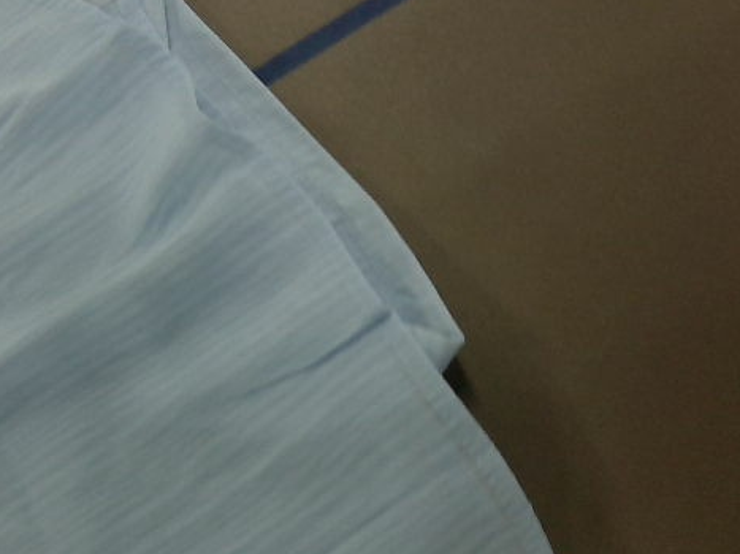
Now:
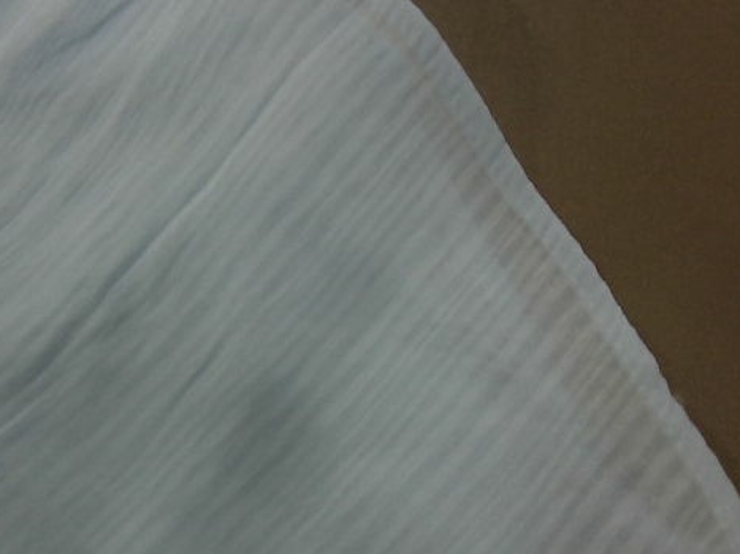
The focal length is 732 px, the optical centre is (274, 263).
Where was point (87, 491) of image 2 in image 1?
out of view
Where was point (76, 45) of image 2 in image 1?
[237, 399]
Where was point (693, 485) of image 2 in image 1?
out of view
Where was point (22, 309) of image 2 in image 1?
out of view
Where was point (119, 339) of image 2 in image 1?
out of view
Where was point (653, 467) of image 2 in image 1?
out of view
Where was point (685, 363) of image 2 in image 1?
out of view
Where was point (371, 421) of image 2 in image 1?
out of view
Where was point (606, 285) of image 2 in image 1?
out of view
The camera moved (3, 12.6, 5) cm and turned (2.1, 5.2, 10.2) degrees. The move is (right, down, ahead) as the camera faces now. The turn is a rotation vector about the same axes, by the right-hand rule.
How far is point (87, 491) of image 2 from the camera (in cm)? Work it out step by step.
Same point in image 1: out of view, so can't triangulate
Depth by eye ≈ 18.0 cm
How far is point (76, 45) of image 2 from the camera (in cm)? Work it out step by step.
Same point in image 1: (237, 399)
Lens distortion: small
Without the rotation = (237, 399) rotated by (-2.1, -5.2, -10.2) degrees = (197, 438)
Shift in y = 438 - 45 = 393 px
Pixels from centre = 438 - 263 = 175 px
Depth = (focal length * move down - pixels from centre * move ahead) / shift = (732 * 12.6 - 175 * 5) / 393 = (9223.2 - 875) / 393 = 8348.2 / 393 = 21.2 cm
